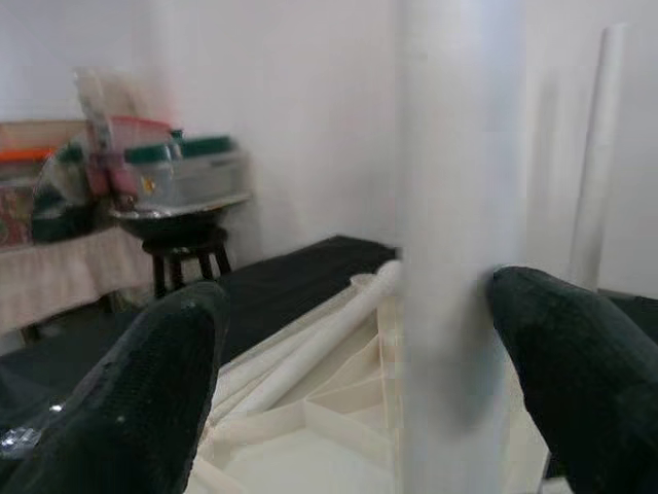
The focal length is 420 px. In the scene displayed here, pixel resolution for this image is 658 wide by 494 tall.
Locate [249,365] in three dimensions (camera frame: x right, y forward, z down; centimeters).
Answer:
(-9.6, 48.6, 13.5)

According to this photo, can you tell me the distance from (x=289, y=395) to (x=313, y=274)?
15.73 inches

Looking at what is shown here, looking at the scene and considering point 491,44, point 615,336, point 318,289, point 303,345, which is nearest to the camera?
point 615,336

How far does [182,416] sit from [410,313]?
5.9cm

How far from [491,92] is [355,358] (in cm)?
46.5

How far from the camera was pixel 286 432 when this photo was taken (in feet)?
1.366

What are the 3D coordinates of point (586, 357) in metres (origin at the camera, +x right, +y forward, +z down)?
(0.040, 0.066, 0.017)

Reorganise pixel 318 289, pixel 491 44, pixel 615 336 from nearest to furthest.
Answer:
pixel 615 336, pixel 491 44, pixel 318 289

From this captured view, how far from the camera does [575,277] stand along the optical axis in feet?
2.057

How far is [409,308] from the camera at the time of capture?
107mm

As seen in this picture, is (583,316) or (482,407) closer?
(583,316)

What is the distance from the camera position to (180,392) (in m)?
0.072

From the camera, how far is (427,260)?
0.101 metres

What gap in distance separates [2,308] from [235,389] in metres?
1.043

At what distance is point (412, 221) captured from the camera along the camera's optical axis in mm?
103

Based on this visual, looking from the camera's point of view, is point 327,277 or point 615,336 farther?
point 327,277

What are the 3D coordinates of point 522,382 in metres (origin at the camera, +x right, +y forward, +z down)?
(0.038, 0.083, 0.026)

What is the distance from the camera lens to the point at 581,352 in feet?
0.220

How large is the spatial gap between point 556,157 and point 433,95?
78.4 centimetres

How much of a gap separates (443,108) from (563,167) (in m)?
0.784

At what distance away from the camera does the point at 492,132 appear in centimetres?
9.3

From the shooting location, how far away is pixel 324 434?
1.346 feet
